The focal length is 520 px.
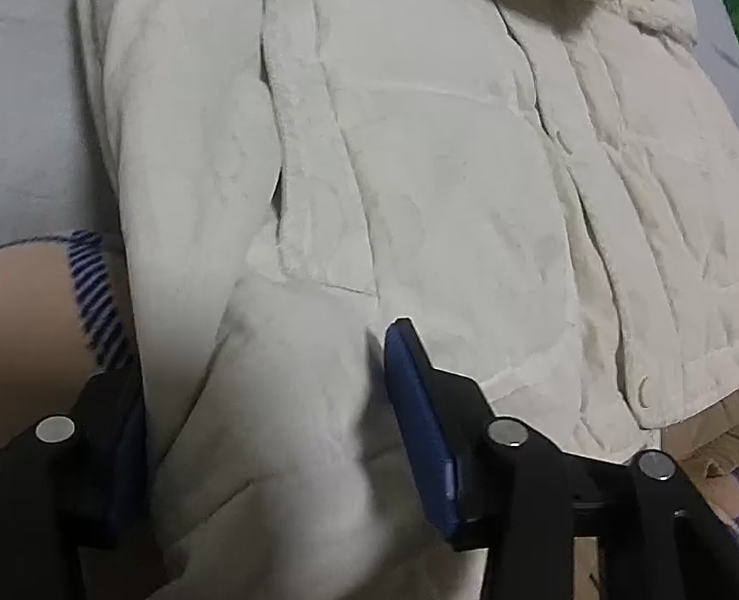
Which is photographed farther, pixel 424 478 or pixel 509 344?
pixel 509 344

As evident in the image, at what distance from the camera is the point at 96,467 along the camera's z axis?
73mm

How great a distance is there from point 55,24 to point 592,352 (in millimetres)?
267

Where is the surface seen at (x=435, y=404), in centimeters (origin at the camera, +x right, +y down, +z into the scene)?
(1.3, 2.0, 9.7)

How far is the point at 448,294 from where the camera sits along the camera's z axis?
0.563 ft

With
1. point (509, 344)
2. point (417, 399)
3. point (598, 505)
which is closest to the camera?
point (598, 505)

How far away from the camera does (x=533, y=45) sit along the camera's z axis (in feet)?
0.823

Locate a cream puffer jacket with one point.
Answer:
(413, 127)

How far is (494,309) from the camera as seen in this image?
185 millimetres

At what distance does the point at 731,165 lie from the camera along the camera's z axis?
35.1 centimetres

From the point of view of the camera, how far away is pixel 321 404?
4.40 inches

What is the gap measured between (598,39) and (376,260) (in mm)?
253

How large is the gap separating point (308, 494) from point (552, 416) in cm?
12.3

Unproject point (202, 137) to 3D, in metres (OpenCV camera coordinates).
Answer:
(-0.046, -0.044, 0.133)

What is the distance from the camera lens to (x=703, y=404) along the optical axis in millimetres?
255

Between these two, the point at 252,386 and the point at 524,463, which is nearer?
the point at 524,463

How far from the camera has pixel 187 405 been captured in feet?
0.365

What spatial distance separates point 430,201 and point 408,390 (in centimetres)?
9.0
